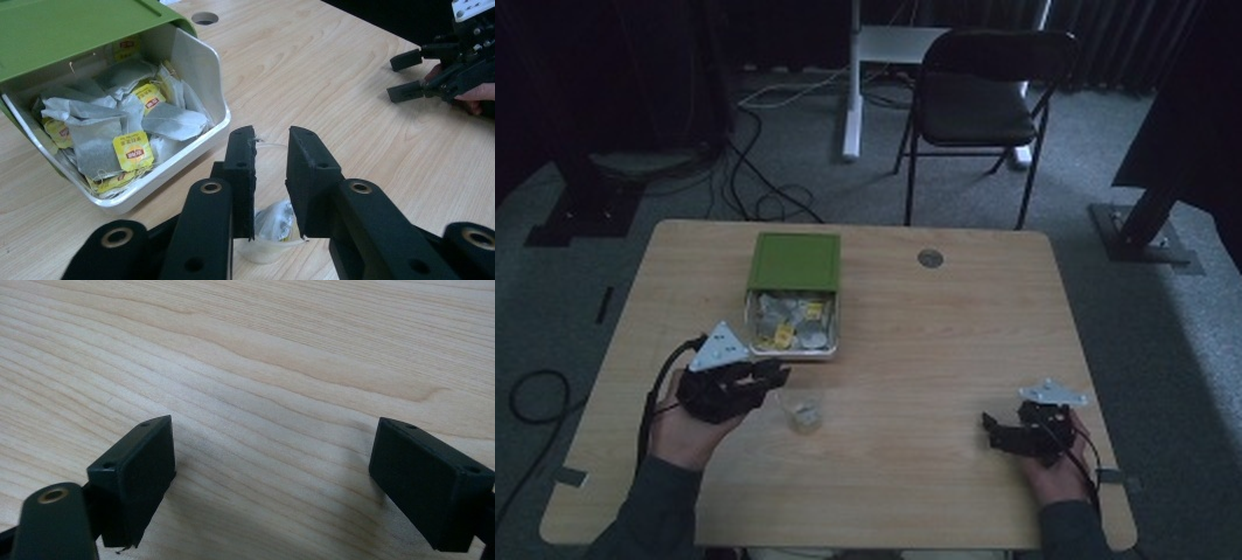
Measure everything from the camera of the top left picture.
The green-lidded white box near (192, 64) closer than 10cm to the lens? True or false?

false

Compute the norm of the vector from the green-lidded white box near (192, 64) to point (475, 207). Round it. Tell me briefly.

33cm

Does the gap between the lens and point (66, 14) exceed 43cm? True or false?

false

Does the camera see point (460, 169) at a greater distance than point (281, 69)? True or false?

false

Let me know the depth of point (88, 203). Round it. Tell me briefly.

It's about 24cm away.

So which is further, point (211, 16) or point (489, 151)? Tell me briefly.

I think point (211, 16).

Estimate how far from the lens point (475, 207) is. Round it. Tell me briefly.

Maybe 27cm.

